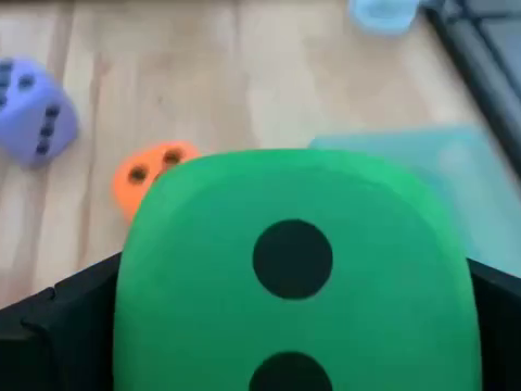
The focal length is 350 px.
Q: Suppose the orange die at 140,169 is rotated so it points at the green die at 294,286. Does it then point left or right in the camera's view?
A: right
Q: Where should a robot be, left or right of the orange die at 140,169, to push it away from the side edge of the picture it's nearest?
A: left
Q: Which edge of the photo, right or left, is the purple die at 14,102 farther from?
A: right
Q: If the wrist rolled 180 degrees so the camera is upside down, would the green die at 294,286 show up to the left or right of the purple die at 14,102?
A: left
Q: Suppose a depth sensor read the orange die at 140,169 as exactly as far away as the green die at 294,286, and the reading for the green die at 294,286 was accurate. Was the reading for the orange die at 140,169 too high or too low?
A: too low
